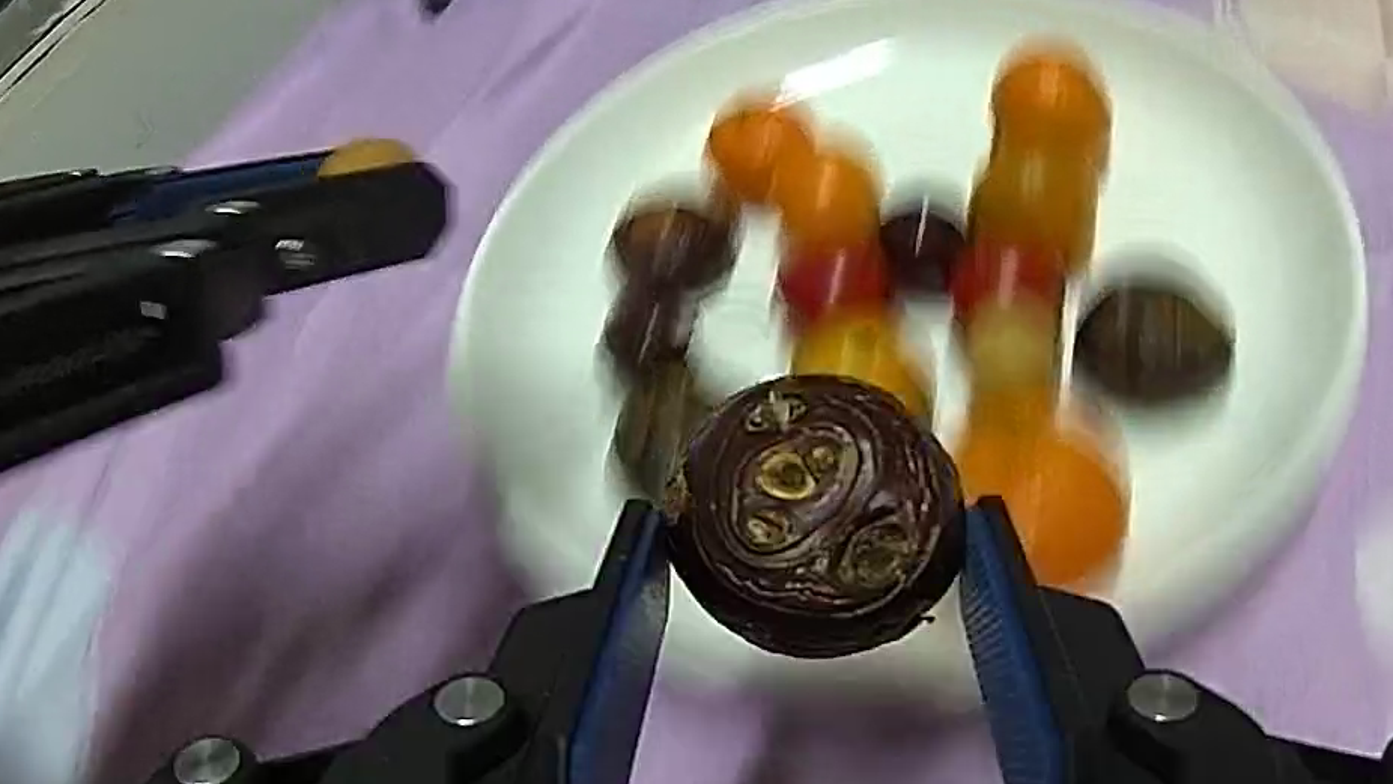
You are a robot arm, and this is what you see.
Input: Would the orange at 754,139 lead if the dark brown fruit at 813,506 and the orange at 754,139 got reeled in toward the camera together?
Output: No
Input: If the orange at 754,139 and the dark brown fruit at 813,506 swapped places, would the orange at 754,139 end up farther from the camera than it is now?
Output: No
